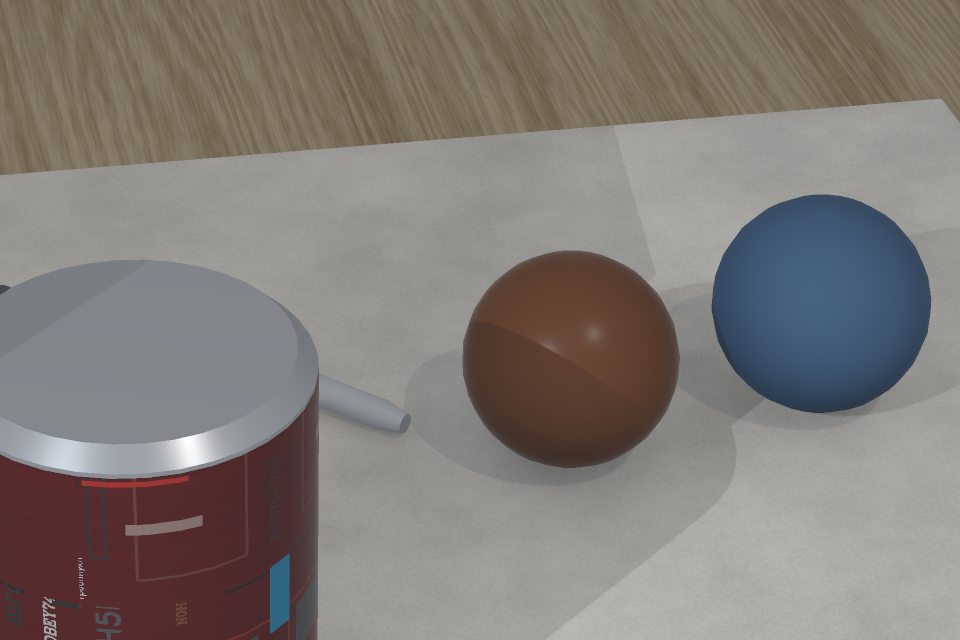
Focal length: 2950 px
the spot at (123, 555) to the ball @ (570, 359) straight line	174 mm
the spot at (115, 324) to the spot at (128, 471) straight line	45 mm
the spot at (296, 578) to the spot at (561, 422) straight line	136 mm
